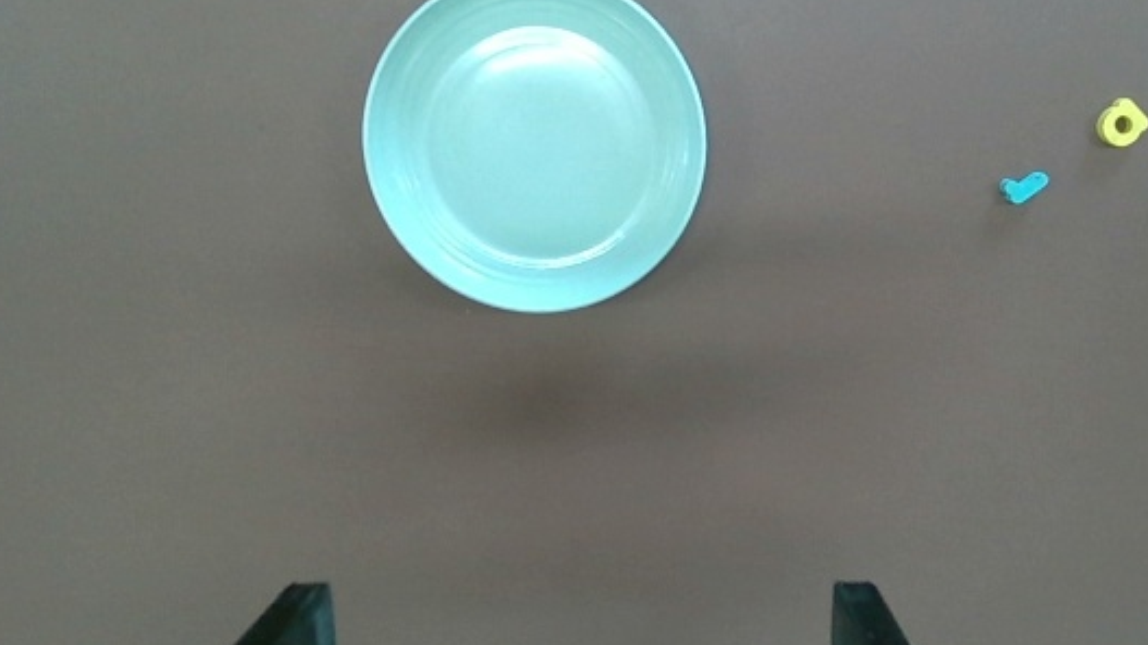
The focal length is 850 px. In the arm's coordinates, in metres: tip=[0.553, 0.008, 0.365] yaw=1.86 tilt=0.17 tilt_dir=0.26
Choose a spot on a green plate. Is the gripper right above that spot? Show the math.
Green plate: at (532, 131)
Spot straight below the gripper: (623, 231)
Error right in the image ≈ -0.053 m
Error up in the image ≈ 0.060 m
Image right, in the arm's axes = (cos(yaw), sin(yaw)) = (cos(1.86), sin(1.86)) = (-0.285, 0.958)
Image up, in the arm's axes = (-sin(yaw), cos(yaw)) = (-0.958, -0.285)
Move = error right × image right + error up × image up = -0.053 × (-0.285, 0.958) + 0.060 × (-0.958, -0.285) = (-0.042, -0.068) m
Target = tip + move = (0.553, 0.008) + (-0.042, -0.068) = (0.511, -0.060) m
Length of the move = √((-0.042)² + (-0.068)²) = 0.080 m
Lined up (within 0.02 m)? 0.080 ≥ 0.02, so no
